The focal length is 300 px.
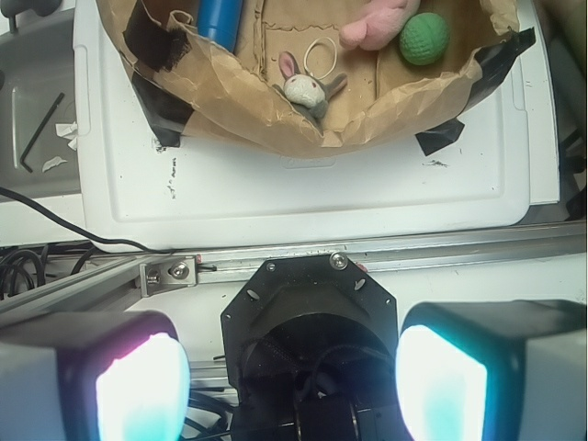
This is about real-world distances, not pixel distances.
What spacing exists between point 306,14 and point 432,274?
0.857 feet

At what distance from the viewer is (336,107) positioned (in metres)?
0.26

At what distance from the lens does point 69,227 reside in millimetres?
285

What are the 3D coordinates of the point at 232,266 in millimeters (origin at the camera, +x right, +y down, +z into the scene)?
(-42, 38, 278)

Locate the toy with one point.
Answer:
(308, 91)

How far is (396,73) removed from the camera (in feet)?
0.84

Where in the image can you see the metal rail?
(367, 257)

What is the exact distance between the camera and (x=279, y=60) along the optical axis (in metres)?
0.26

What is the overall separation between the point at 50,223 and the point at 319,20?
12.66 inches

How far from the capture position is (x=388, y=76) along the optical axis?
0.26 m

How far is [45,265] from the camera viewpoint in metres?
0.29

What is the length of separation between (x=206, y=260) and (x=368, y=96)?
20.6cm

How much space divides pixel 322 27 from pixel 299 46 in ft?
0.09

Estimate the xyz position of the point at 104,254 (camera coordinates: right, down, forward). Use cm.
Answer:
(-16.9, 2.8, 28.6)

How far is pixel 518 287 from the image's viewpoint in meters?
0.27

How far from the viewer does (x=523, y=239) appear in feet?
0.90
